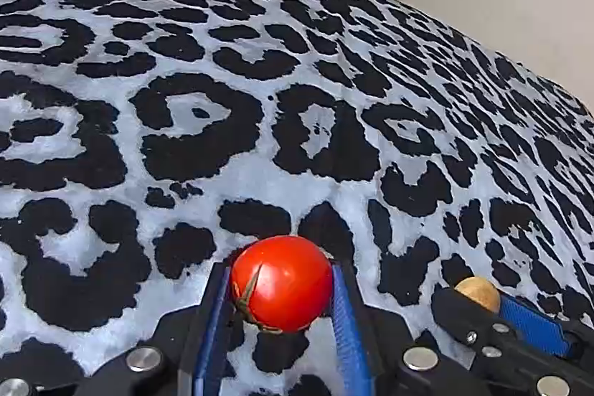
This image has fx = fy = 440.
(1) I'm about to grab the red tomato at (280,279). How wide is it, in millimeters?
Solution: 27 mm.
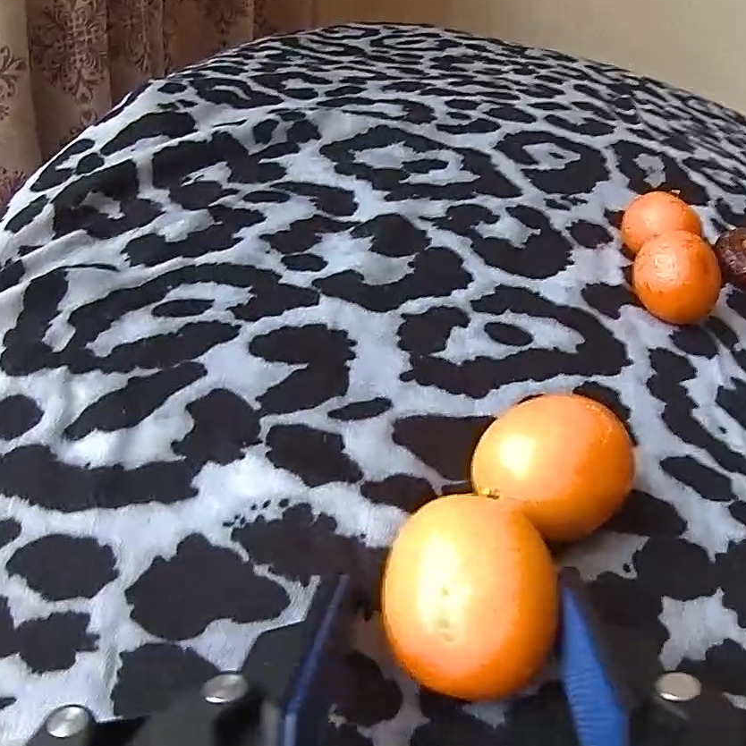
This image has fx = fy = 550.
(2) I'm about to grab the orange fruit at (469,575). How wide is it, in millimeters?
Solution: 36 mm.
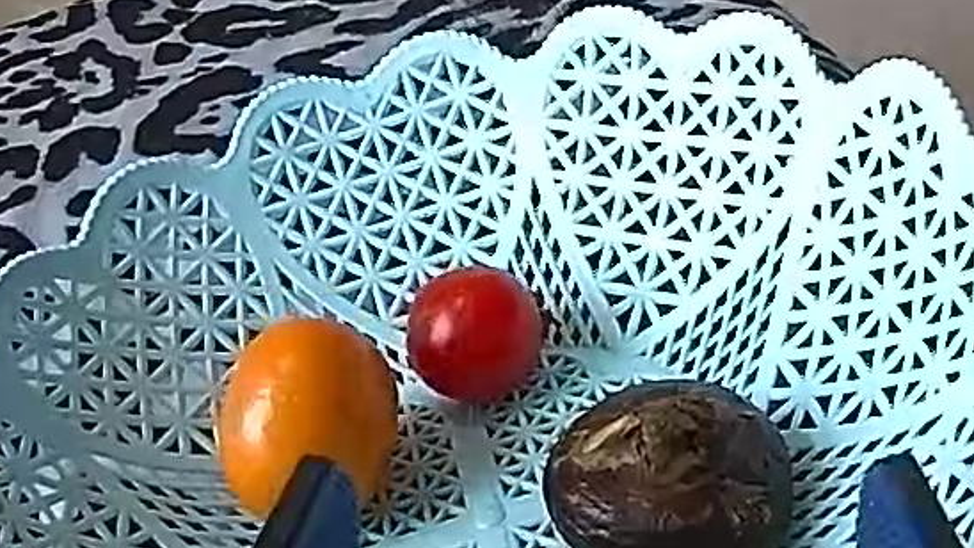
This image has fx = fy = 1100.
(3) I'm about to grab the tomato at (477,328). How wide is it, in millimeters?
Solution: 29 mm.
